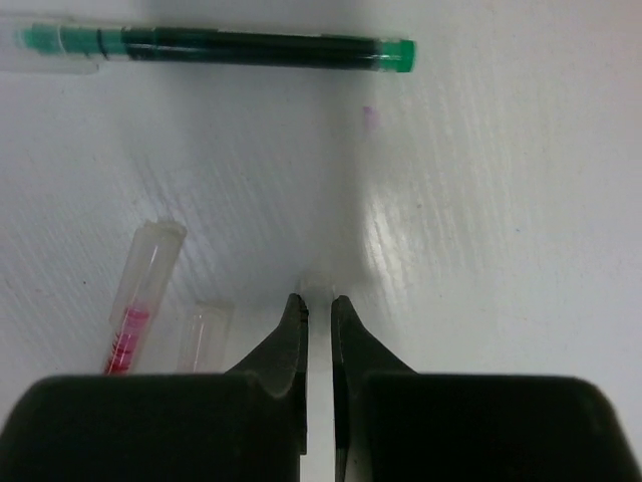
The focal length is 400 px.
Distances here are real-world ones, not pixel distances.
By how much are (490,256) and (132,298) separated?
13.6cm

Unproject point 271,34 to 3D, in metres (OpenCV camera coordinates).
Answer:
(-0.016, -0.061, 0.115)

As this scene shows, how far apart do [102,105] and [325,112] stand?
2.77 inches

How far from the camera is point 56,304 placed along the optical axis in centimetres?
14.8

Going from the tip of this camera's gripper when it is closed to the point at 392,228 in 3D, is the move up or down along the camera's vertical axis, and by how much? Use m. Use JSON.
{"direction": "up", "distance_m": 0.029}

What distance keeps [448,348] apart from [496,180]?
0.235ft

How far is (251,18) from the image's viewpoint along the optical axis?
117 mm

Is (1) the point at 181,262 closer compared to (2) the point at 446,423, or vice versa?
(2) the point at 446,423

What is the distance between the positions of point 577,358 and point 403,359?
0.253ft

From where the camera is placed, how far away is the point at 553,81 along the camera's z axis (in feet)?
0.42

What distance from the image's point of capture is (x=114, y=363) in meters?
0.15

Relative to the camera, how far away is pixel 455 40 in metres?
0.12

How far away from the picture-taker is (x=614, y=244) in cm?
15.1

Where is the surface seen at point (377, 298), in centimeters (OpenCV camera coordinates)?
(2.0, 2.1, 15.4)

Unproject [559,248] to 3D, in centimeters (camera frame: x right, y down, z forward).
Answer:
(9.0, 0.2, 15.0)

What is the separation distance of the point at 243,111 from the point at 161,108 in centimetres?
2.6

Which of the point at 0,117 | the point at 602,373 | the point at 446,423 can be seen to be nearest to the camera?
the point at 446,423

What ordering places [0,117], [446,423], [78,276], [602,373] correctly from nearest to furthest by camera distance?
1. [446,423]
2. [0,117]
3. [78,276]
4. [602,373]

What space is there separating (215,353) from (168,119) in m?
0.09

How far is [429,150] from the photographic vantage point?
134 millimetres

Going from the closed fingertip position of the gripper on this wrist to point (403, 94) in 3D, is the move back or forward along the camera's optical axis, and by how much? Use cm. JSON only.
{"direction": "back", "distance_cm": 2.2}

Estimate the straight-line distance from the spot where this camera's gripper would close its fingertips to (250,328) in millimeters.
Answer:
31

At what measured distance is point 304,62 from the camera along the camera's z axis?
0.12 meters

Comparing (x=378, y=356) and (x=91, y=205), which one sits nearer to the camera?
(x=378, y=356)

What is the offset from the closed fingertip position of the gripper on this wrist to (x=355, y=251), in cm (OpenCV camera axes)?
(1.3, -2.0, -0.2)

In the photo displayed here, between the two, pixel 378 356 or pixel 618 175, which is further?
pixel 618 175

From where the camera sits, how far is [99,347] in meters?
0.16
